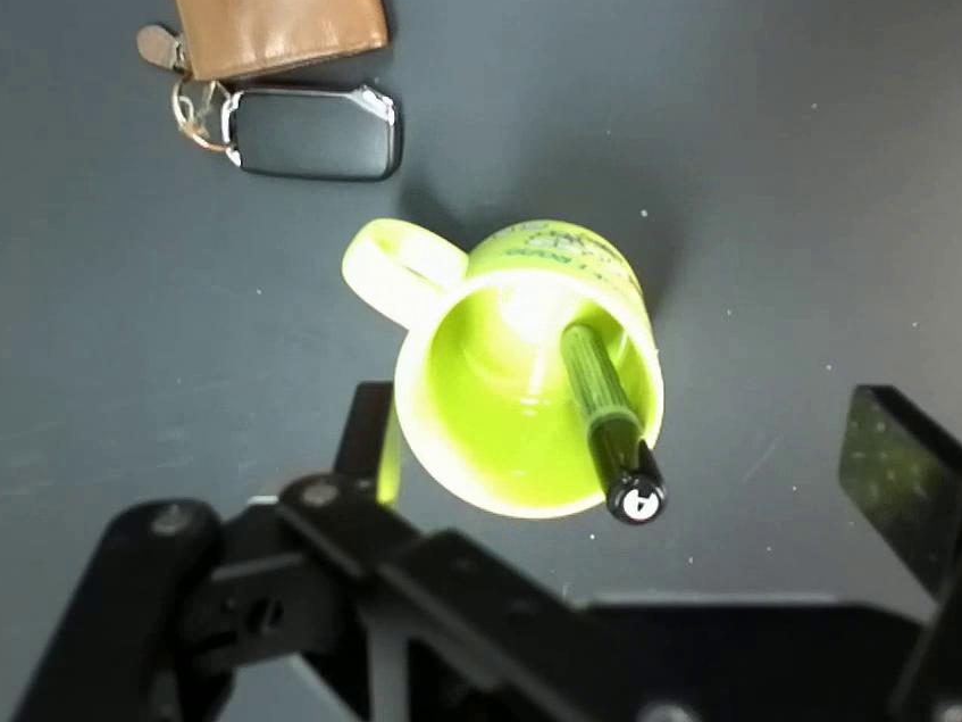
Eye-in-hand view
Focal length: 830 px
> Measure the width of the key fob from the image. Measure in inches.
around 1.4 inches
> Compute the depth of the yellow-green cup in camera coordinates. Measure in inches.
around 13.1 inches
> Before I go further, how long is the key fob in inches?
around 2.9 inches
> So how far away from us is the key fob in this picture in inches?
around 13.4 inches
